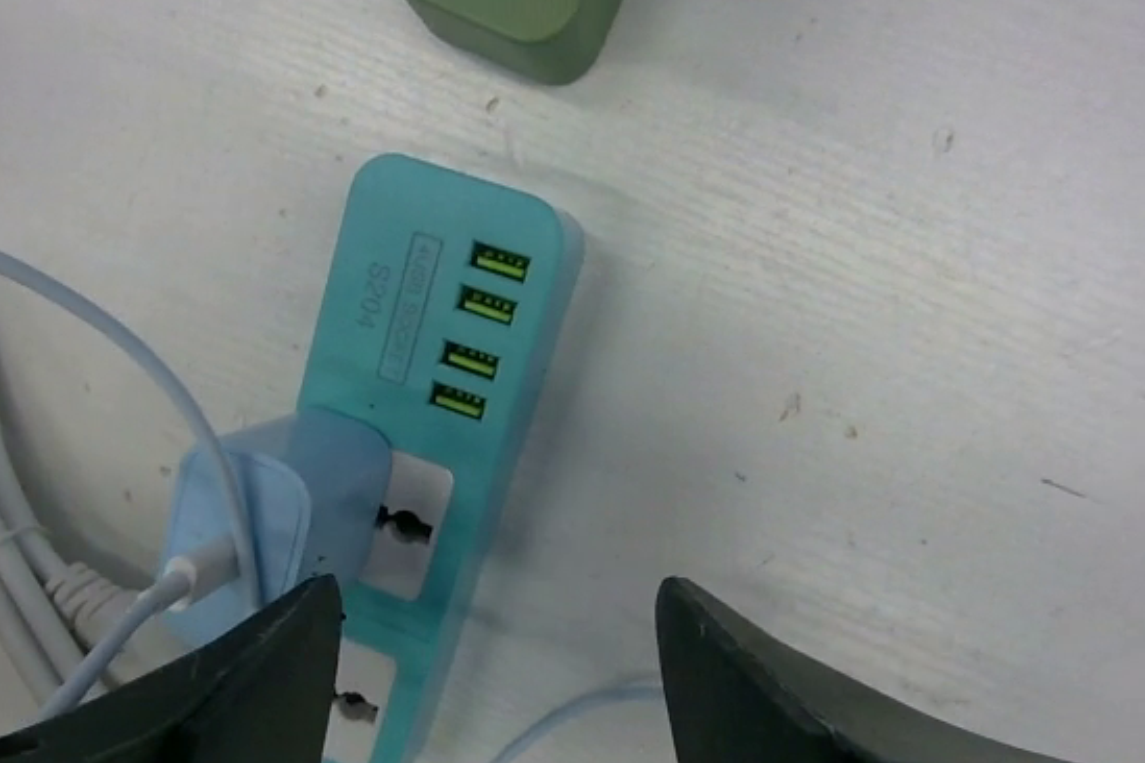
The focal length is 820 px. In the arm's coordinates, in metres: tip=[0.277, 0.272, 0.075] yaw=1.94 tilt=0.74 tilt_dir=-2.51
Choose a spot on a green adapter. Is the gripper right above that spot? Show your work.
Green adapter: at (545, 32)
Going straight down, the gripper lands at: (557, 527)
Offset right in the image: about 0.002 m
Offset up in the image: about 0.107 m
Image right, in the arm's axes = (cos(yaw), sin(yaw)) = (cos(1.94), sin(1.94)) = (-0.361, 0.933)
Image up, in the arm's axes = (-sin(yaw), cos(yaw)) = (-0.933, -0.361)
Move = offset right * image right + offset up * image up = 0.002 * (-0.361, 0.933) + 0.107 * (-0.933, -0.361) = (-0.101, -0.037) m
Goal = tip + move = (0.277, 0.272) + (-0.101, -0.037) = (0.176, 0.235) m
Distance to move = sqrt((-0.101)^2 + (-0.037)^2) = 0.108 m
Lined up (within 0.02 m)? 0.108 >= 0.02, so no
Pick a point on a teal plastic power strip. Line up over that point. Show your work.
Teal plastic power strip: at (453, 267)
Going straight down, the gripper lands at: (557, 527)
Offset right in the image: about -0.017 m
Offset up in the image: about 0.061 m
Image right, in the arm's axes = (cos(yaw), sin(yaw)) = (cos(1.94), sin(1.94)) = (-0.361, 0.933)
Image up, in the arm's axes = (-sin(yaw), cos(yaw)) = (-0.933, -0.361)
Move = offset right * image right + offset up * image up = -0.017 * (-0.361, 0.933) + 0.061 * (-0.933, -0.361) = (-0.051, -0.038) m
Goal = tip + move = (0.277, 0.272) + (-0.051, -0.038) = (0.226, 0.234) m
Distance to move = sqrt((-0.051)^2 + (-0.038)^2) = 0.064 m
Lined up before moving (within 0.02 m)? 0.064 >= 0.02, so no
